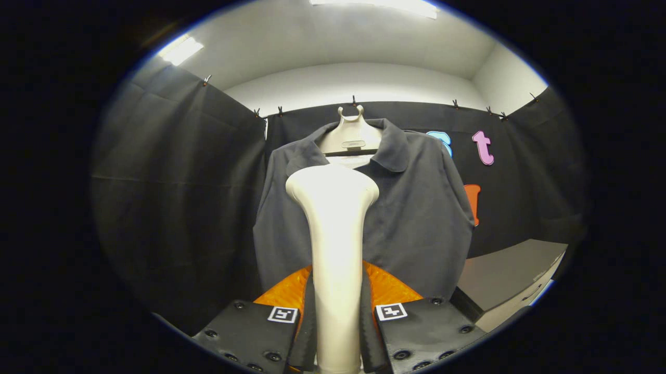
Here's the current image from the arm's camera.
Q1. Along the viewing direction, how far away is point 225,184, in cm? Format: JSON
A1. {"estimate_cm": 76}

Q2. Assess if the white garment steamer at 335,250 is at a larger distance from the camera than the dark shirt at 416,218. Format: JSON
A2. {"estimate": false}

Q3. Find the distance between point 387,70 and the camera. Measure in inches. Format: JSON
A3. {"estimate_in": 60}

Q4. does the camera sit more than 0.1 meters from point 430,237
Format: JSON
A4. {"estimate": true}

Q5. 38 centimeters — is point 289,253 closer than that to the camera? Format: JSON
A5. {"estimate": true}

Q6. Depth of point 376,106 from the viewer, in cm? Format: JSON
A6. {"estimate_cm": 109}

